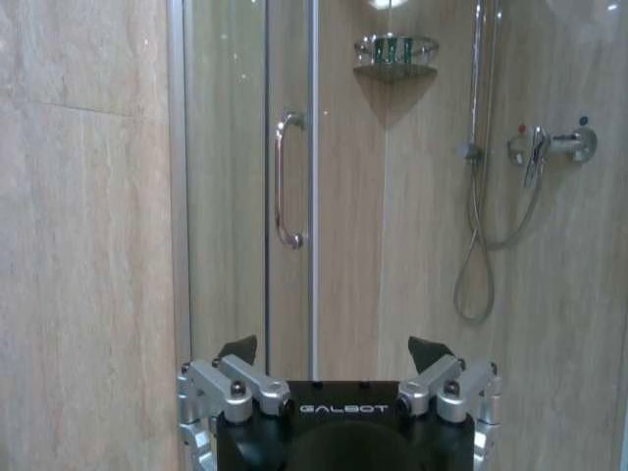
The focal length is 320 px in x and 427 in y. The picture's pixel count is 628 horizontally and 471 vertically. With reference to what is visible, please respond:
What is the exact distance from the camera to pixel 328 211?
3.830ft

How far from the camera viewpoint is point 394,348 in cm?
134.2

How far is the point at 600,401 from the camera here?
0.863 meters

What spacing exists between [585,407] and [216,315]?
1039 mm

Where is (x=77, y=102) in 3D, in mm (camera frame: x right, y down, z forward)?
(-506, -217, 666)

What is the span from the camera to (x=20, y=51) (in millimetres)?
608

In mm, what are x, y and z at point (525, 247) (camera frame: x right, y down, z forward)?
(635, 18, 972)

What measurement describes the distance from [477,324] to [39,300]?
1208mm

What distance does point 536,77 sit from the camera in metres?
0.923

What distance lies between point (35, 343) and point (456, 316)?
1.185 metres

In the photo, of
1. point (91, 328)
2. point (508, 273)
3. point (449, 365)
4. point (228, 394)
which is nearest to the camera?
point (228, 394)

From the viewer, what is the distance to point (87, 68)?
675mm

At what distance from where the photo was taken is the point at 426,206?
1.209m

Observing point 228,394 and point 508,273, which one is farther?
point 508,273

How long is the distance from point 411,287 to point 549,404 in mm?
509

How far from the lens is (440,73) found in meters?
1.149

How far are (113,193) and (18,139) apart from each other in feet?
0.556

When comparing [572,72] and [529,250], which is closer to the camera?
[572,72]

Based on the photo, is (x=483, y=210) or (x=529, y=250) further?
(x=483, y=210)

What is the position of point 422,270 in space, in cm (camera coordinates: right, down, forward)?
(40.3, 8.7, 123.1)

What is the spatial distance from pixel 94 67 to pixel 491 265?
45.83 inches

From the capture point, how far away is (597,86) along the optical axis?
82.9cm

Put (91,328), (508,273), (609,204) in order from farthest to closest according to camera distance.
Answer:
(508,273) > (609,204) > (91,328)
